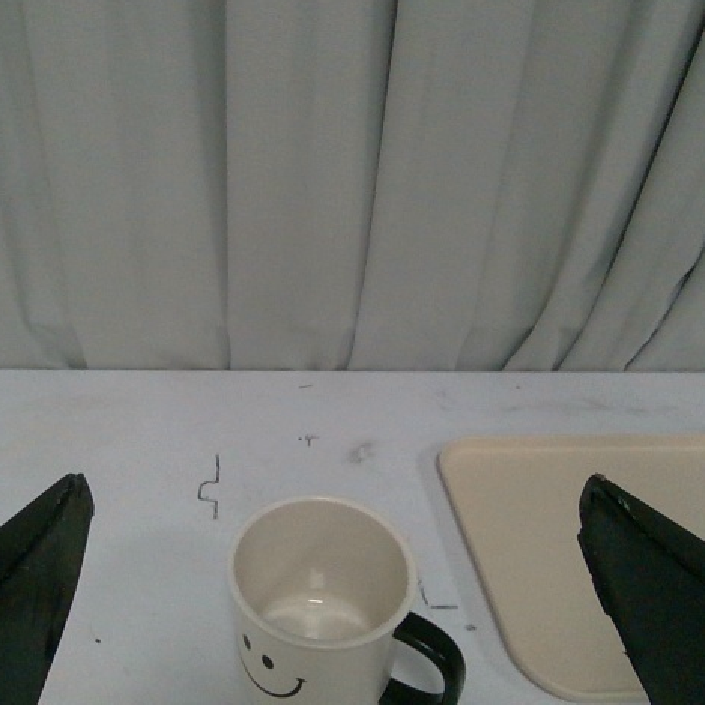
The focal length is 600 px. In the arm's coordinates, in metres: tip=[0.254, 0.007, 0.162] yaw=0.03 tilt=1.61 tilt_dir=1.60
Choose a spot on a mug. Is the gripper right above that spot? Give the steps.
Mug: pixel (320, 568)
Going straight down, the gripper lands: below the image
Error right in the image ~ 0.030 m
Error up in the image ~ 0.183 m
Image right, in the arm's axes = (cos(yaw), sin(yaw)) = (cos(0.03), sin(0.03)) = (1.000, 0.030)
Image up, in the arm's axes = (-sin(yaw), cos(yaw)) = (-0.030, 1.000)
Move = error right * image right + error up * image up = 0.030 * (1.000, 0.030) + 0.183 * (-0.030, 1.000) = (0.025, 0.184) m
New position = tip + move = (0.254, 0.007) + (0.025, 0.184) = (0.279, 0.191) m
Length of the move = sqrt(0.025**2 + 0.184**2) = 0.186 m
Lined up (within 0.02 m)? 0.186 >= 0.02, so no
